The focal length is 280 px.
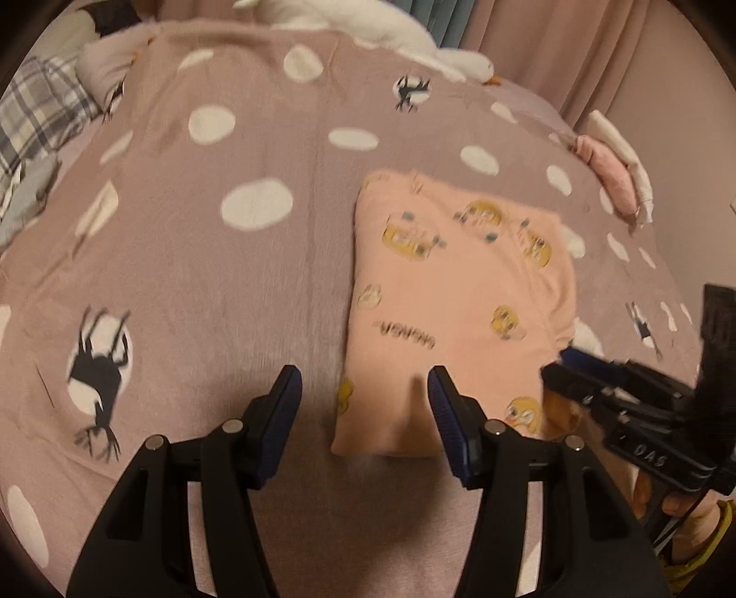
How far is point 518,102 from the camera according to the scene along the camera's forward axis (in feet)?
2.220

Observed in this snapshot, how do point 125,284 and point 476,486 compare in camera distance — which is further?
point 125,284

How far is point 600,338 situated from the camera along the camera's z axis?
0.224m

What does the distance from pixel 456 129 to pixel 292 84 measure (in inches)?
10.71

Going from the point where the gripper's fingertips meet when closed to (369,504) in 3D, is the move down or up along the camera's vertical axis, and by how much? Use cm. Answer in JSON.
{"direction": "down", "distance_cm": 6.8}

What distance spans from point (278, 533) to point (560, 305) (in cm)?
23.7

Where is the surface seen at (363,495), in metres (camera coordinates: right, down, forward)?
(-0.003, 0.098, 0.119)

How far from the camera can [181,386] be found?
12.9 cm

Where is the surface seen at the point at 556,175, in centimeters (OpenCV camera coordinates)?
(36.5, -24.5, 41.9)

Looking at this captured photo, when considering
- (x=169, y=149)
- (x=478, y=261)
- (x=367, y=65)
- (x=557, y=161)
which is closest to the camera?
(x=478, y=261)

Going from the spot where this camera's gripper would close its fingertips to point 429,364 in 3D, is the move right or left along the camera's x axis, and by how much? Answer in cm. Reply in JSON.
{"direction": "right", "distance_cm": 3.2}

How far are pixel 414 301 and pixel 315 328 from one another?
6.2cm

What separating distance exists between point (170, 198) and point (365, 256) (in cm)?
20.6

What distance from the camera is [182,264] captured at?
175 mm

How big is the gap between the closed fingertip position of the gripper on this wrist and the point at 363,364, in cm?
0.8

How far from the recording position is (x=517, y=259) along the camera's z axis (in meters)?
0.205

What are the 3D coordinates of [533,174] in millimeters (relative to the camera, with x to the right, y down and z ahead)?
(292, -226, 403)

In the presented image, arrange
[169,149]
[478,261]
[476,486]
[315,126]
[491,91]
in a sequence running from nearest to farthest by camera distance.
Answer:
[476,486] < [478,261] < [169,149] < [315,126] < [491,91]

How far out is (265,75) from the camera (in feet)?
0.991

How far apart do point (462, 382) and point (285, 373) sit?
95mm

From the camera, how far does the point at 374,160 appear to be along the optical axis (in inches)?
12.20

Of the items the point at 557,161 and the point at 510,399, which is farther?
the point at 557,161

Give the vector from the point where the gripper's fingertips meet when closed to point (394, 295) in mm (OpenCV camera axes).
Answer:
(15, -38, 28)

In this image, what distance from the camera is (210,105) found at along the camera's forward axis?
0.885ft

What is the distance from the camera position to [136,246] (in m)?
0.173

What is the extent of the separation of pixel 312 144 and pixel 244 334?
257mm

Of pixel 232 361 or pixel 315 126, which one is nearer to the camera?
pixel 232 361
